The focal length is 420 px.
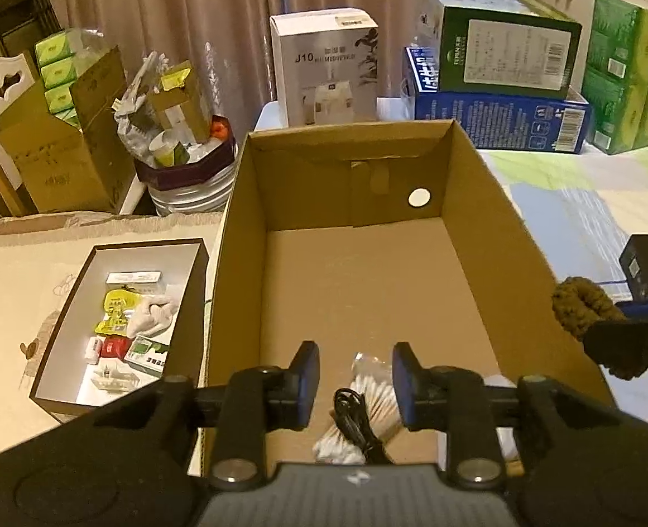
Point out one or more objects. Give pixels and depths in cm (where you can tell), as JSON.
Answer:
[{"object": "open cardboard box", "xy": [503, 208], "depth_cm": 30.0}, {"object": "black cable", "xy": [355, 426]}]

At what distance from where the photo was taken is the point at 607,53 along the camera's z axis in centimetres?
47.3

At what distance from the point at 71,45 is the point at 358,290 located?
48.15 inches

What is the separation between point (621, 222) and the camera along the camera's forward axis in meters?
0.45

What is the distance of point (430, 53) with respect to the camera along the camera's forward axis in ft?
1.84

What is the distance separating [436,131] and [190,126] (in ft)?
2.71

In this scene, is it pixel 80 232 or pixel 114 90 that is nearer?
pixel 80 232

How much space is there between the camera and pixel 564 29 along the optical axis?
1.398 ft

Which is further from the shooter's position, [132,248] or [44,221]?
[44,221]

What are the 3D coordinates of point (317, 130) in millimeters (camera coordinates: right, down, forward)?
(-8, -127, 387)

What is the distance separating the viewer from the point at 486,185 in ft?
1.07

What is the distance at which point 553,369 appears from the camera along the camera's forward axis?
0.24 metres

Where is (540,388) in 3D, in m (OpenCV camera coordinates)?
(0.049, 0.029, 0.083)

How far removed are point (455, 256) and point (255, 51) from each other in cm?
136.6

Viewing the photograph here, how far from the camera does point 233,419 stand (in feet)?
0.26

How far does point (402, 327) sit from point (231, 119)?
1458 mm

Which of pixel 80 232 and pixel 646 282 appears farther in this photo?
pixel 80 232

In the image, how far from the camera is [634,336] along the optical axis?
13.1cm
